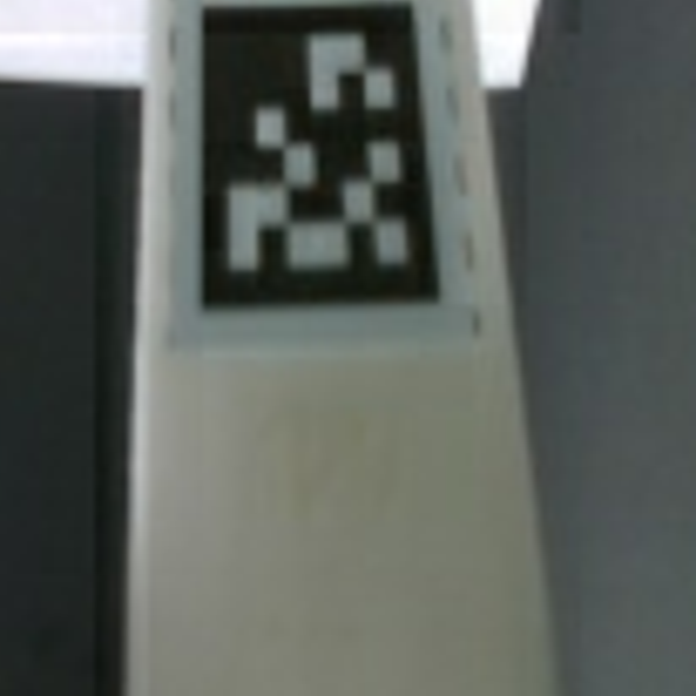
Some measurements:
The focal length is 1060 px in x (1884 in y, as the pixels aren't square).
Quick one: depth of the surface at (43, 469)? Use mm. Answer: 280 millimeters.
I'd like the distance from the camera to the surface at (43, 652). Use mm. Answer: 319 millimeters.
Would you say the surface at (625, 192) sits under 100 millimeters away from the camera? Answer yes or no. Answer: No.
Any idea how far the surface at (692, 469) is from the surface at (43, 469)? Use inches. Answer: 7 inches.
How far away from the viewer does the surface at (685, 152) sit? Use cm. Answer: 25 centimeters.
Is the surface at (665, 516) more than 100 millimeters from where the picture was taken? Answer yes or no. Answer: Yes.
